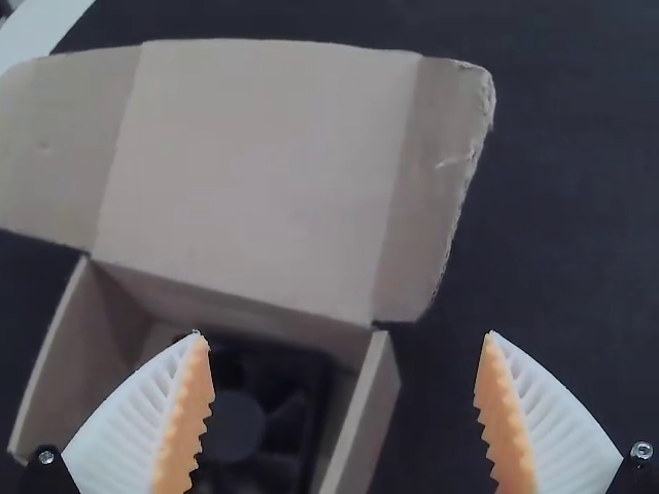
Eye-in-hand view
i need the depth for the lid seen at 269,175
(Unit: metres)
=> Depth: 0.259 metres.
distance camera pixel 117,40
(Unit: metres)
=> I'd say 0.573 metres.
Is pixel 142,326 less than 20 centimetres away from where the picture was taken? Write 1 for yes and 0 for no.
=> 0
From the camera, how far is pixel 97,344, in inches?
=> 12.0 inches from the camera.
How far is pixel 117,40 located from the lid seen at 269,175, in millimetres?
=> approx 445 millimetres
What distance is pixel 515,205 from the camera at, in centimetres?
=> It's about 36.5 centimetres away.
